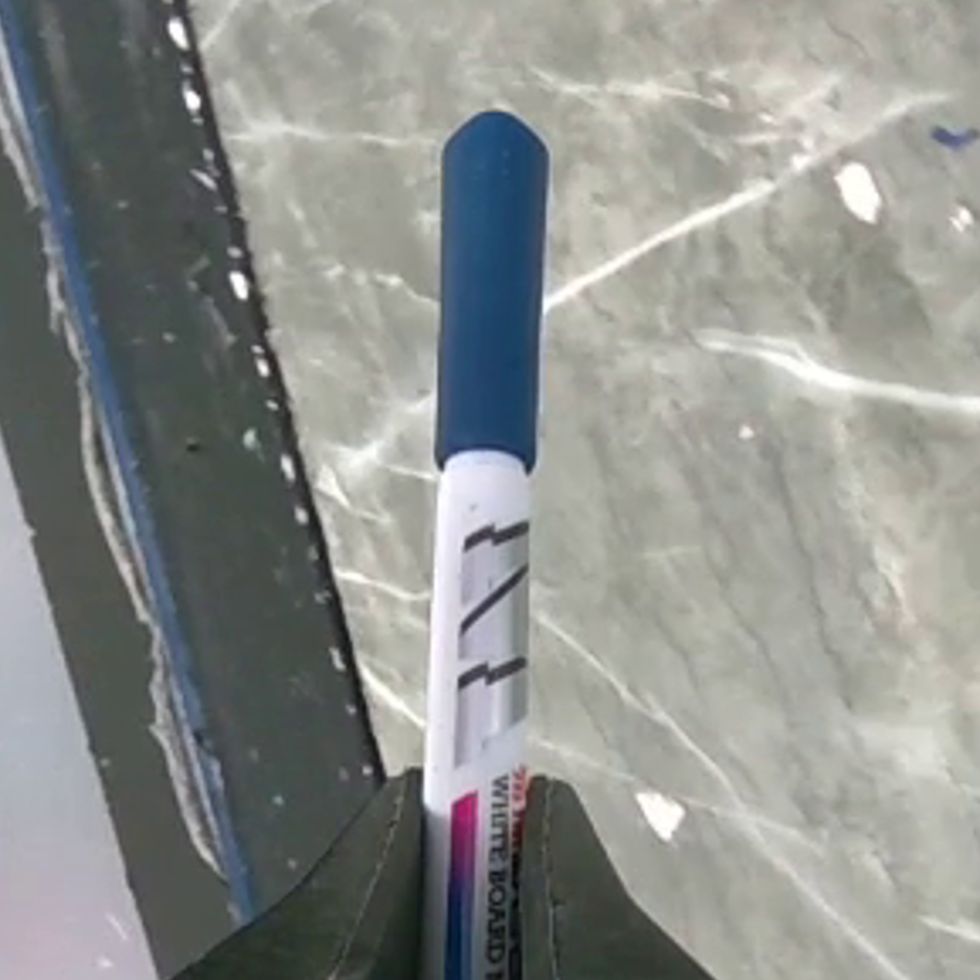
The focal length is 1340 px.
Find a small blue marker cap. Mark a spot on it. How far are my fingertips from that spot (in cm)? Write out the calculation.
Where the fingertips would meet: pixel (476, 813), depth ≈ 14.9 cm
Small blue marker cap: pixel (493, 171), depth ≈ 14.8 cm
Ahead = object depth − fingertip depth = 14.8 − 14.9 = -0.1 cm
Right of the fingertips ≈ 0.2 cm
Down from the fingertips ≈ -7.1 cm
Straight-line distance = √(ahead² + right² + down²) = √((-0.1)² + 0.2² + (-7.1)²) = 7.1 cm
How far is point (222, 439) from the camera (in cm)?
29.1
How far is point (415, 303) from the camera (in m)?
0.242
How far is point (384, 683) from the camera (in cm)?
27.4
